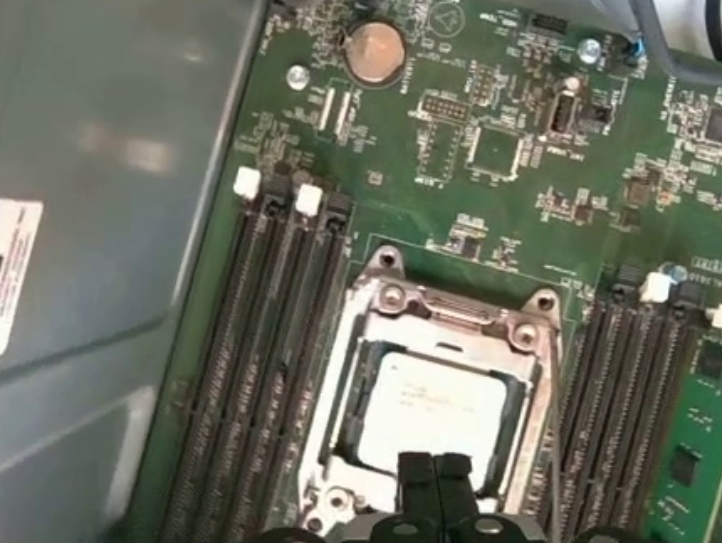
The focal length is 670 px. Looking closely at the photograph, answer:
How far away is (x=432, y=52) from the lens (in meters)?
0.224

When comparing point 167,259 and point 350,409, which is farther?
point 350,409

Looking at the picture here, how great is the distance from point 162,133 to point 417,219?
0.294 feet

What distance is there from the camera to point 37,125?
12.0 centimetres

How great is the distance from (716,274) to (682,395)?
43 mm

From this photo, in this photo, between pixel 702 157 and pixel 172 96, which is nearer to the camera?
pixel 172 96

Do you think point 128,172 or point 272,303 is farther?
point 272,303

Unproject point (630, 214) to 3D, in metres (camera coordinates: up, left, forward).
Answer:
(0.019, -0.092, 0.222)

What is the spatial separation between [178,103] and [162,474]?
12.8cm

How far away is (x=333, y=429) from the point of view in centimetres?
22.5

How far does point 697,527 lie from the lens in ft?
0.644

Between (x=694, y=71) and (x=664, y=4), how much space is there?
0.038 meters

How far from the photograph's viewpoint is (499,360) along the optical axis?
22.0 centimetres

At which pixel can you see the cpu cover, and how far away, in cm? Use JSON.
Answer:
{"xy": [454, 316], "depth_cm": 22.2}

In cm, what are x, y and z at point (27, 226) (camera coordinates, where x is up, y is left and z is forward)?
(0.9, 6.2, 12.7)

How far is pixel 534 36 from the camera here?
0.222m

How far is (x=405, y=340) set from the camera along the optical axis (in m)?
0.221

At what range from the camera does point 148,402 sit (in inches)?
9.20

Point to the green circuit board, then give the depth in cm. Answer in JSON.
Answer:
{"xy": [501, 118], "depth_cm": 22.4}
